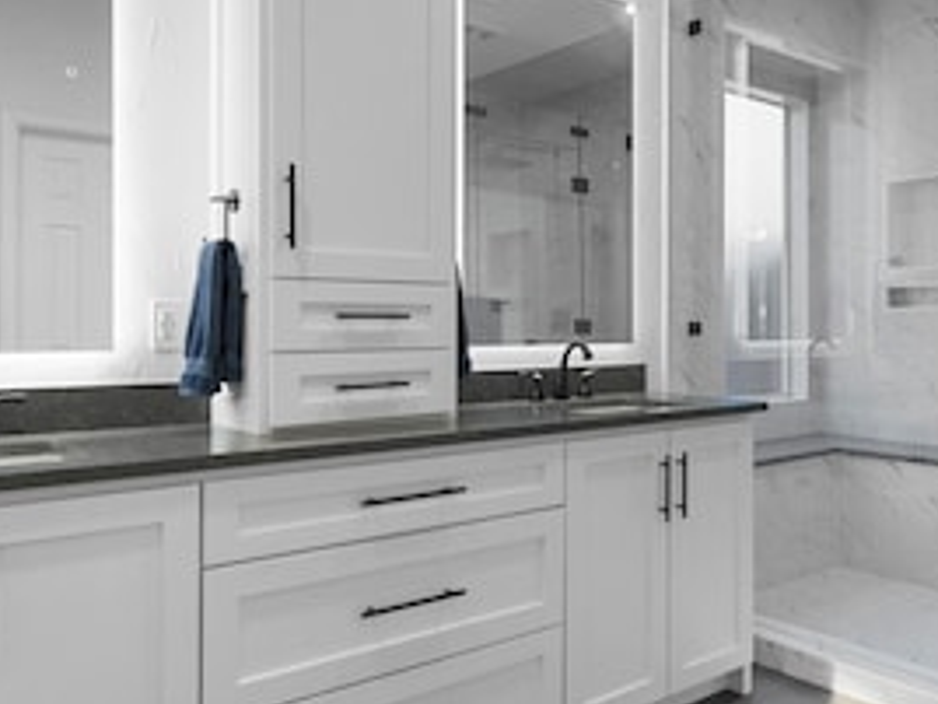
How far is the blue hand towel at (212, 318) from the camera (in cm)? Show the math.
Opposite edges: (225, 237), (209, 398)
Real size ≈ 36.8 cm
Size in pixels = √((225 - 209)² + (398 - 237)²) = 162 px
Focal length ≈ 920 px
Depth = focal length × real size / size in pixels = 920 × 36.8 / 162 = 209.0 cm
